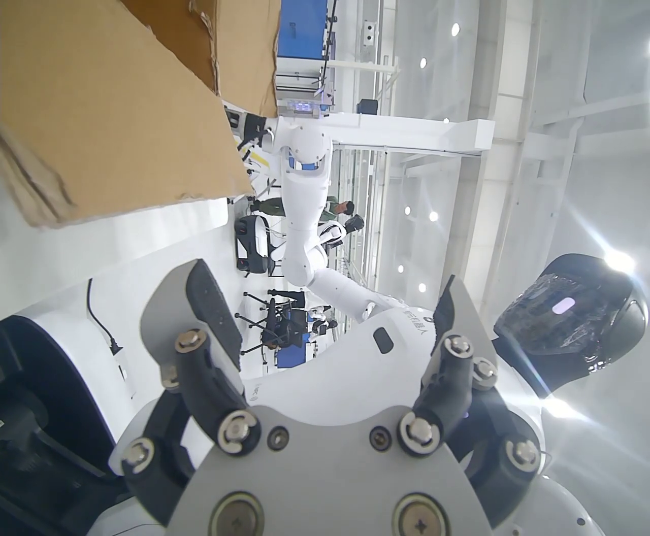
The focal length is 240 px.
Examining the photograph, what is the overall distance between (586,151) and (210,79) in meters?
5.519

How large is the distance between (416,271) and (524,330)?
21.463 feet

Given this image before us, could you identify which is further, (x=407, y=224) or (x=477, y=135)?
(x=407, y=224)

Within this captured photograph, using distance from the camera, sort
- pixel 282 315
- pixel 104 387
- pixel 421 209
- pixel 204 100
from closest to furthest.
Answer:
1. pixel 204 100
2. pixel 104 387
3. pixel 282 315
4. pixel 421 209

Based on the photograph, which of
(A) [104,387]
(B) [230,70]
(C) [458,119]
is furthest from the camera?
(C) [458,119]

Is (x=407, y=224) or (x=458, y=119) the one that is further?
(x=407, y=224)

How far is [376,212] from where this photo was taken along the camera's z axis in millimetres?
6678

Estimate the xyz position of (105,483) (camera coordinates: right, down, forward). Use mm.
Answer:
(-535, 508, 509)

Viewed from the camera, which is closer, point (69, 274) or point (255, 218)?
point (69, 274)

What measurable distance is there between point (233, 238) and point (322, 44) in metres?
2.963

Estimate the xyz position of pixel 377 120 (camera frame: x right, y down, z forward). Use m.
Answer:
(0.982, -3.219, 5.210)

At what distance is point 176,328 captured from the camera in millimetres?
81

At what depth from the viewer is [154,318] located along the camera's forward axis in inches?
3.22

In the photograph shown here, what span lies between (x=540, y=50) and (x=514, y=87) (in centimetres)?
75.1

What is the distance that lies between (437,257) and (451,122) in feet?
9.833

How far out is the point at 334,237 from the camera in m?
2.922

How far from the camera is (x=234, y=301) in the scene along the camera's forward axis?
290.1 centimetres

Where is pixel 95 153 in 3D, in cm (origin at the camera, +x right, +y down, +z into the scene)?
(-9.7, -4.7, 9.3)

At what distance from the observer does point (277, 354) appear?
403.5 centimetres

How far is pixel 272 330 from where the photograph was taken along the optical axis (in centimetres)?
339.0

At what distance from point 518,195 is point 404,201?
2596 millimetres

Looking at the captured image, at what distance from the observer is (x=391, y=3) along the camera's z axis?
15.979 feet

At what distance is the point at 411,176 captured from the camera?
639.1cm
